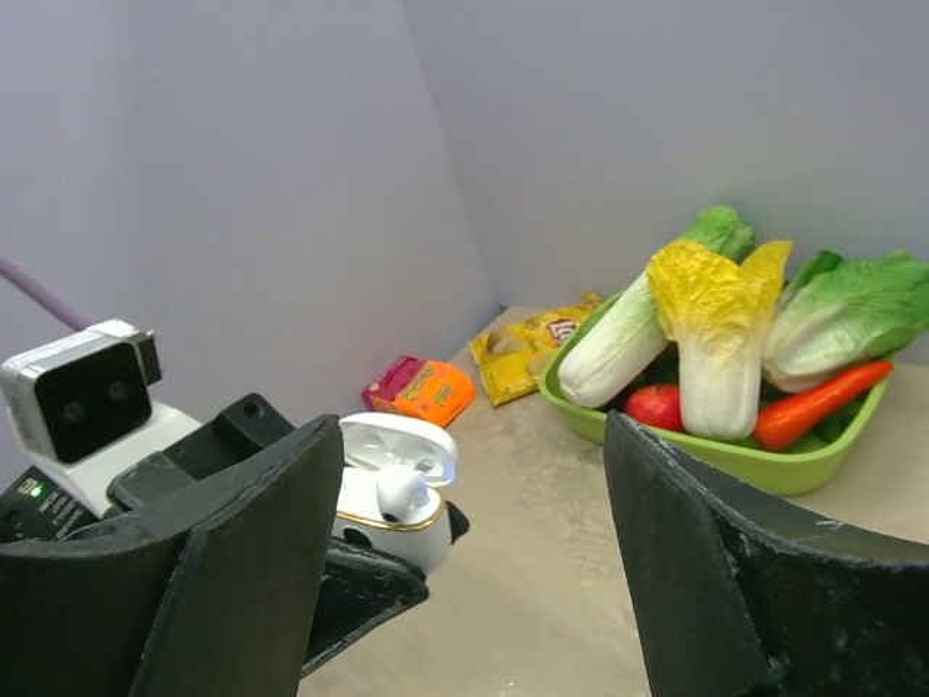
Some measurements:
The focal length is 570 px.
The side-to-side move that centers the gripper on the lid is 0.033 m to the left.
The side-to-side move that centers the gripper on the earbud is 0.022 m to the left.
